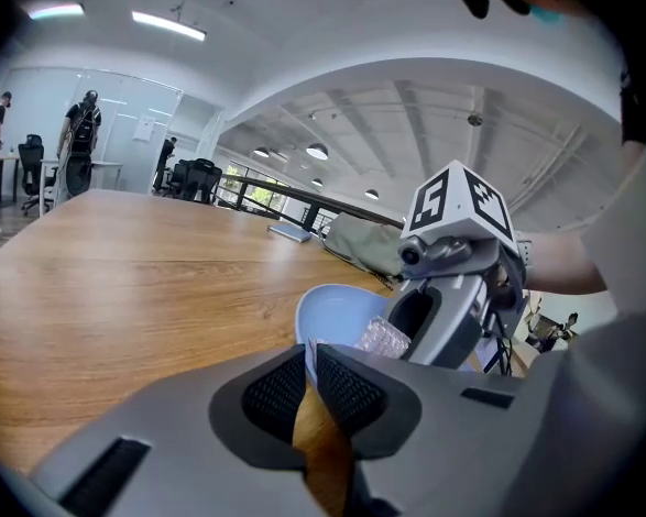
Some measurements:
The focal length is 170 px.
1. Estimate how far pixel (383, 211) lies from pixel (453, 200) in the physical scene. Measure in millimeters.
5675 millimeters
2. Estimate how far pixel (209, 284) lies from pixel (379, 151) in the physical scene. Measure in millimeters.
5155 millimeters
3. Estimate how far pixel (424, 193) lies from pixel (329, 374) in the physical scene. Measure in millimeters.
186 millimeters
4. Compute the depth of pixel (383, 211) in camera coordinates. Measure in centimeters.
523.7 centimeters
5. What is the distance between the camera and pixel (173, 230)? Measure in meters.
0.262 meters
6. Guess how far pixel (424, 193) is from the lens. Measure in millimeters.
155 millimeters
